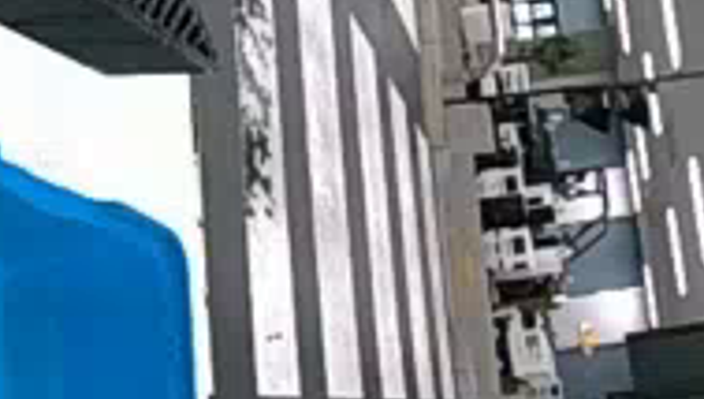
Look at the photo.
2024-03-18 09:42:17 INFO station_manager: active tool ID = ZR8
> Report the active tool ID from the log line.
ZR8
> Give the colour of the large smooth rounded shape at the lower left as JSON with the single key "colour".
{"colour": "blue"}
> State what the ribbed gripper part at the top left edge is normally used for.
Gripping and holding objects
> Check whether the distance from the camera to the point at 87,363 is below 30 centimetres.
no
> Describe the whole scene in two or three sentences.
The view appears turned on its side, with a smooth blue shape against a bright white area at the left and a dark ribbed gripper part above it. Long white stripes on a grey background run down the middle. The right side shows a blurry, cluttered background with what looks like equipment and rows of bright lights.
